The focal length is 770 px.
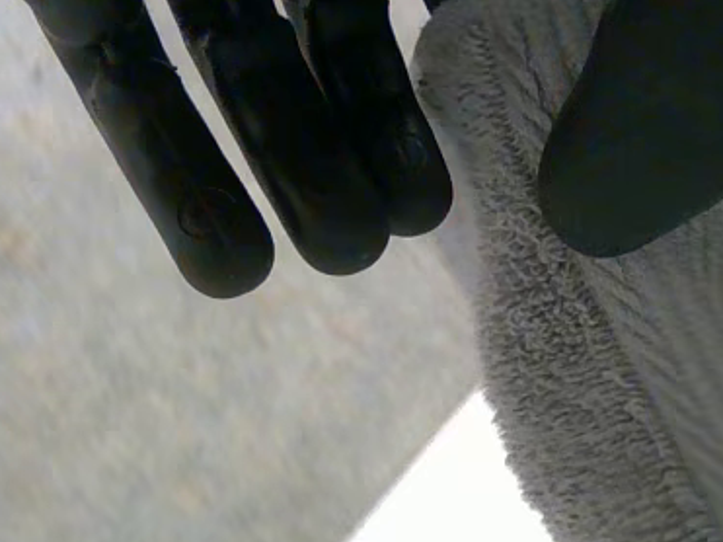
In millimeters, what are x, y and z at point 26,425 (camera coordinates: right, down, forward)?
(-279, 130, 662)

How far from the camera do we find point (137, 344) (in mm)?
686

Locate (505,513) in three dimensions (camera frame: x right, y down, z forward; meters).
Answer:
(0.109, 0.184, 0.569)

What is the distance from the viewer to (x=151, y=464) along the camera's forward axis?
2.266 feet

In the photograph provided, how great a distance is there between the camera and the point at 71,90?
26.37 inches

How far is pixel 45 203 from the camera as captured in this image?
0.665m

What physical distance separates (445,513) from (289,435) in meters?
0.171

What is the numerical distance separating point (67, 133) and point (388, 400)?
37.7cm

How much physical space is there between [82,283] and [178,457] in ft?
0.570

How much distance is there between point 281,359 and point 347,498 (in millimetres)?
152

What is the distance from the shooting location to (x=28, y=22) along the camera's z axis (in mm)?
660

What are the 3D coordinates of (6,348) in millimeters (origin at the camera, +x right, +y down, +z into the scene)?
(-292, 64, 657)

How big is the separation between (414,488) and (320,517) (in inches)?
3.75

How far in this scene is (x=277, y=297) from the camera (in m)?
0.721

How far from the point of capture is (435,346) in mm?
767

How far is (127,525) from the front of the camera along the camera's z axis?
26.97 inches

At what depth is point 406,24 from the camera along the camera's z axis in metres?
0.757
